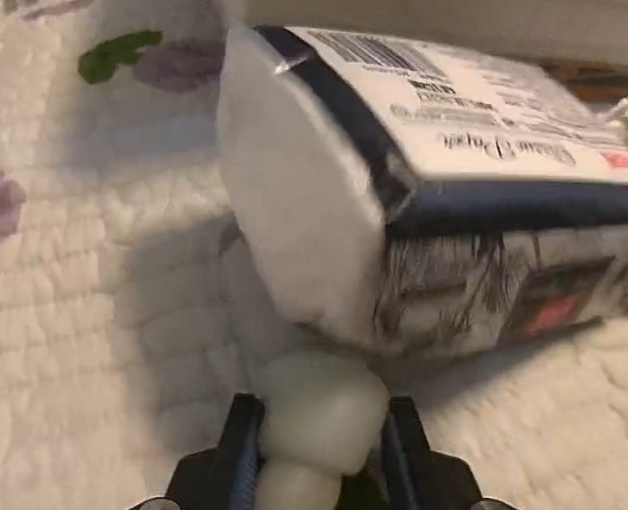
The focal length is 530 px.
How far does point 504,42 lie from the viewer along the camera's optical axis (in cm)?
19.6

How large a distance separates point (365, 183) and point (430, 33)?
127mm

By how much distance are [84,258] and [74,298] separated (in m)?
0.015

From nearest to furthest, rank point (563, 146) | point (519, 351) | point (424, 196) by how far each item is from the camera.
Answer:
point (424, 196) → point (563, 146) → point (519, 351)

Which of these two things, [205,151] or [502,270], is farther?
[205,151]

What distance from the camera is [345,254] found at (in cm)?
9.0

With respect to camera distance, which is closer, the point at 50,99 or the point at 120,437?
the point at 120,437

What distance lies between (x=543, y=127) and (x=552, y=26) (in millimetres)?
103

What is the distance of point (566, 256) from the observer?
11.1cm

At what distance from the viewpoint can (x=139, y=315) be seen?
0.146m

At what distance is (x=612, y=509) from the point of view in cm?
10.8

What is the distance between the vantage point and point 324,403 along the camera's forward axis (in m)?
0.104

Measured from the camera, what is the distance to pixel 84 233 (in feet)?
0.536

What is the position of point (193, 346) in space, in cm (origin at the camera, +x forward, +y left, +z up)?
(14.1, 3.3, -2.5)

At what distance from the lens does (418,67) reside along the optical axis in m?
0.121

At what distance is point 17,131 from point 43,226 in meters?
0.059

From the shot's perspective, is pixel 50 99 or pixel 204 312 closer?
pixel 204 312

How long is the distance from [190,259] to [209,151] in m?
0.048

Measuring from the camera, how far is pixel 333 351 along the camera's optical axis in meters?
0.120

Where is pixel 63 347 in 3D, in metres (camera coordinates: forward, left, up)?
(0.138, 0.071, -0.026)

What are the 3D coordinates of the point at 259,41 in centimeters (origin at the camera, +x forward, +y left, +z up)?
(11.4, 1.2, 4.8)

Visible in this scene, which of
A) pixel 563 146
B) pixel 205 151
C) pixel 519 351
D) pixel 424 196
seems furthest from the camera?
pixel 205 151

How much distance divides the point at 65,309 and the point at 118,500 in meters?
0.062
